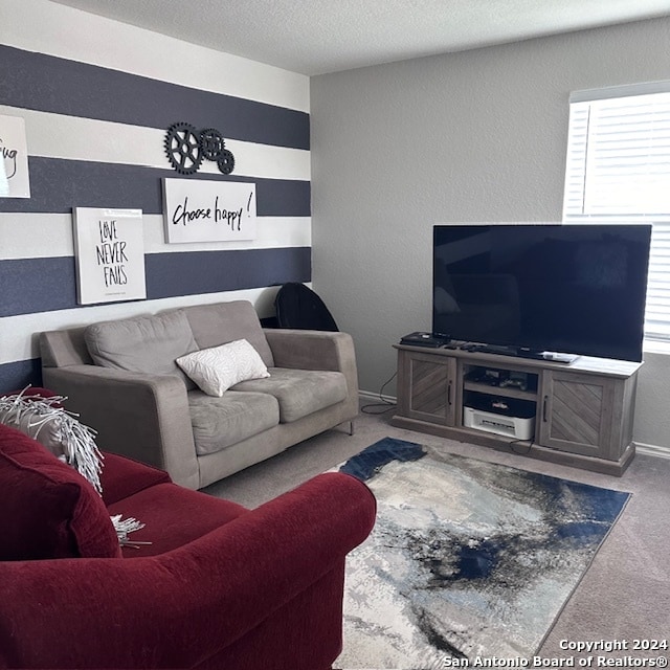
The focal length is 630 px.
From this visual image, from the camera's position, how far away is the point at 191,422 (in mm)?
2912

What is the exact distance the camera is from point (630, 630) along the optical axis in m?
2.12

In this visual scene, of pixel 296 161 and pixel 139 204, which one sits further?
pixel 296 161

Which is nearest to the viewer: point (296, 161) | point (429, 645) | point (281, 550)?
point (281, 550)

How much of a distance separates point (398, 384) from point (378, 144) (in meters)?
1.74

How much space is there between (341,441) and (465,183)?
6.18 feet

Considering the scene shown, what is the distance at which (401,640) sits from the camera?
6.81ft

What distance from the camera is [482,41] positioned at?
3.88 metres

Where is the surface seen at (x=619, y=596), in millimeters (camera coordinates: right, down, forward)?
(1036, 952, 2307)

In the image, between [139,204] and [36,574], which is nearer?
[36,574]

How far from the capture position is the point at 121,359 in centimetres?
323

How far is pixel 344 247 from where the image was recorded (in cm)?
485

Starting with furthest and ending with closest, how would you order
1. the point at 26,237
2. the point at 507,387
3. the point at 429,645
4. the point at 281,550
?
the point at 507,387 → the point at 26,237 → the point at 429,645 → the point at 281,550

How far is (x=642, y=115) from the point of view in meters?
3.56

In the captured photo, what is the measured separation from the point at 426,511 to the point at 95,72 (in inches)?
112

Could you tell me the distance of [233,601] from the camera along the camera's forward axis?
121 centimetres

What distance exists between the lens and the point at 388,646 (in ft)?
6.70

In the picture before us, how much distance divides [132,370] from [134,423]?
478mm

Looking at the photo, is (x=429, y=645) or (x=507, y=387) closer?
(x=429, y=645)

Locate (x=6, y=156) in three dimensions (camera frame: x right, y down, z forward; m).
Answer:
(-1.56, -0.85, 3.01)

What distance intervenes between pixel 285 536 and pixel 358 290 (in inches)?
140

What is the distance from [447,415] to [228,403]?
1497mm

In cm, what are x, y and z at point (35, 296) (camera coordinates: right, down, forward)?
(-152, -19, 321)
